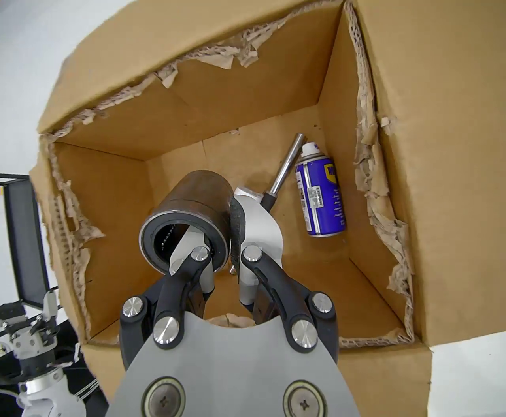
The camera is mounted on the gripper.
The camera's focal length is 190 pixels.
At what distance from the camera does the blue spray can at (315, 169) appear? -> ~196 mm
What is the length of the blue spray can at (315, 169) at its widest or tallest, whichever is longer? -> ~103 mm
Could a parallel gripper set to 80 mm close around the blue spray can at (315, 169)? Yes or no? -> Yes
